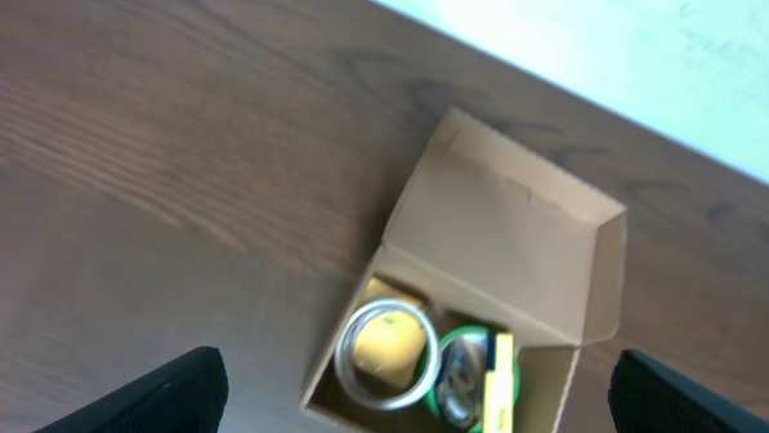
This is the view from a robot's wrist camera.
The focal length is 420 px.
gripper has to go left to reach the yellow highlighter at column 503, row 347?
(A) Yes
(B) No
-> B
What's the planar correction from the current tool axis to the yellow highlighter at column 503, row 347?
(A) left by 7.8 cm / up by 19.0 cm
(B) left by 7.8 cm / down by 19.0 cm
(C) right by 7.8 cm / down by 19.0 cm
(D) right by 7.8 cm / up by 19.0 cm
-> C
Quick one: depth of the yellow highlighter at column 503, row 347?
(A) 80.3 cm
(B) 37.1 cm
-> B
